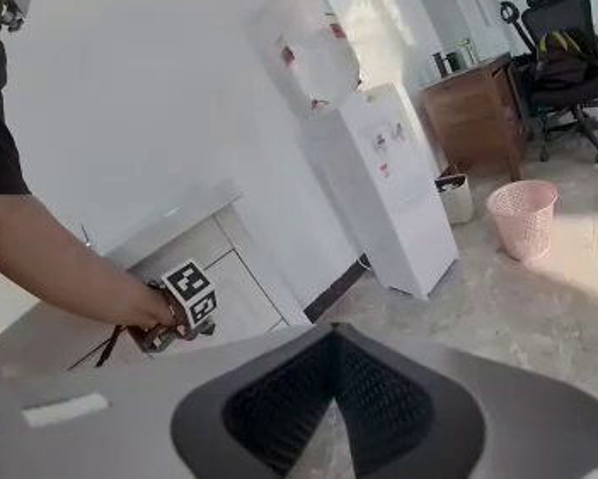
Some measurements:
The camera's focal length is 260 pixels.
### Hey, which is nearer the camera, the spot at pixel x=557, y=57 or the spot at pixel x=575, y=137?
The spot at pixel x=557, y=57 is nearer the lens.

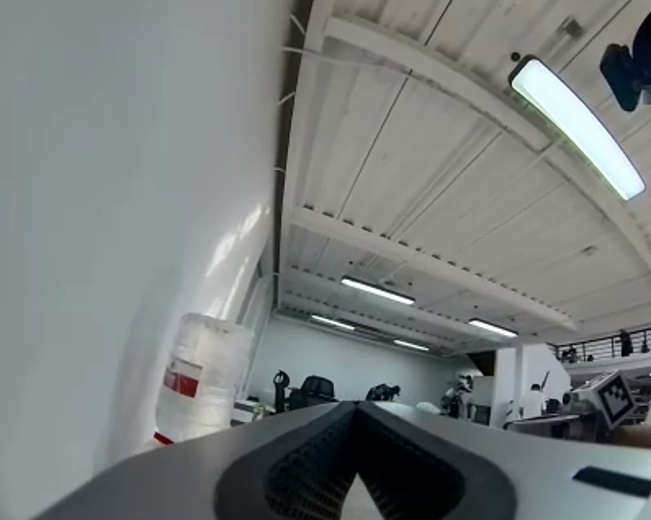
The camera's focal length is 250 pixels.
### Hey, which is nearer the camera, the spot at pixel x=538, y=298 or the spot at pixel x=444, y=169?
The spot at pixel x=444, y=169 is nearer the lens.

